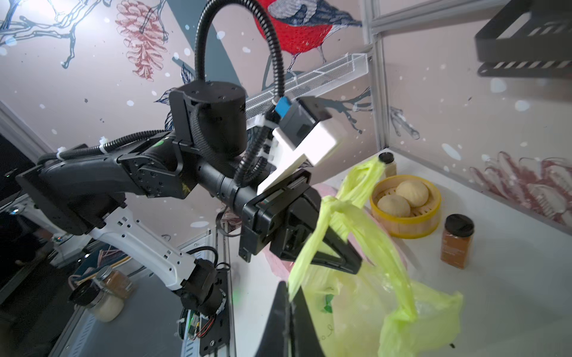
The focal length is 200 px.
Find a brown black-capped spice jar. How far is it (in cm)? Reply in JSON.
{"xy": [459, 226], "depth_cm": 37.6}
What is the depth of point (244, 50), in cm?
59.8
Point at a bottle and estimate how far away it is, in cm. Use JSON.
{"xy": [390, 165], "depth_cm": 60.1}
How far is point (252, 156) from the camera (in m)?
0.184
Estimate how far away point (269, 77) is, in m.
0.649
